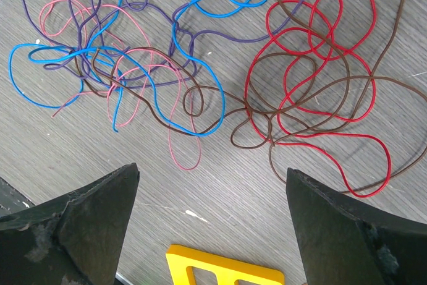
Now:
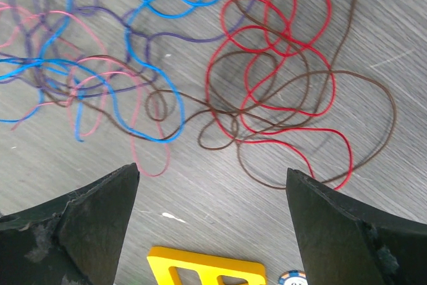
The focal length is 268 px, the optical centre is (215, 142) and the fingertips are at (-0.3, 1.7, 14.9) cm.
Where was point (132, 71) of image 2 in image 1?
[175, 65]
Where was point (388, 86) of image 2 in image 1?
out of view
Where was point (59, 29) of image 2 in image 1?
[107, 23]
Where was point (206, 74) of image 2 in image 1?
[246, 73]
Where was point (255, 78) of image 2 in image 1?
[293, 81]
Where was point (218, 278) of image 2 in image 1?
[235, 282]
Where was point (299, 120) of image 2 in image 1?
[334, 125]
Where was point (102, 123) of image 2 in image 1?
[137, 116]
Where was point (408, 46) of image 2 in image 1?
out of view
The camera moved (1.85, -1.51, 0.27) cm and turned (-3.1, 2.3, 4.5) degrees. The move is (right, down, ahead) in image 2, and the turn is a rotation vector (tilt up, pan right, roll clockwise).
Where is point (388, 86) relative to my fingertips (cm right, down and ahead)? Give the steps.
In image 1: out of view, so can't triangulate
Depth ~ 19.7 cm
Right of the camera ~ 12.9 cm
Down from the camera ~ -4.1 cm
Offset = (right, down, depth) - fingertips = (12.9, -4.1, 19.7) - (-0.3, 1.7, 14.9) = (13.2, -5.8, 4.8) cm
Between the fingers? no
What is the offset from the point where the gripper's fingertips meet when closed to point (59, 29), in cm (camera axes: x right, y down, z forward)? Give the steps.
In image 1: (107, 23)
Lens distortion: small, but there's too little parallax to triangulate reliably
Depth ~ 22.3 cm
Right of the camera ~ -13.2 cm
Down from the camera ~ -9.5 cm
Offset = (right, down, depth) - fingertips = (-13.2, -9.5, 22.3) - (-0.3, 1.7, 14.9) = (-12.9, -11.2, 7.4) cm
Between the fingers? no
